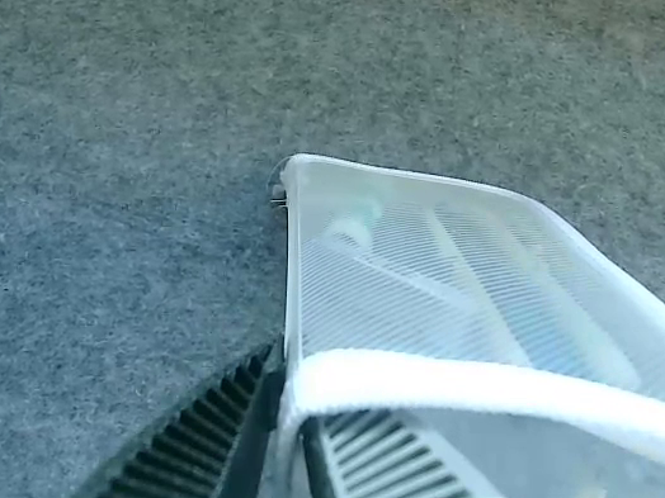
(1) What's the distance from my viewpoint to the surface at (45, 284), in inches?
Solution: 10.2 inches
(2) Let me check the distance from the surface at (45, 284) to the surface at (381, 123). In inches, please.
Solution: 7.4 inches
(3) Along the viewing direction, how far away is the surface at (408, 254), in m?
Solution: 0.256 meters
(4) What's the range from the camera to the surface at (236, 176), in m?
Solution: 0.292 meters
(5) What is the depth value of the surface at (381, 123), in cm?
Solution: 31.6 centimeters
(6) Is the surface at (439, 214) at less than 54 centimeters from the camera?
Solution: yes
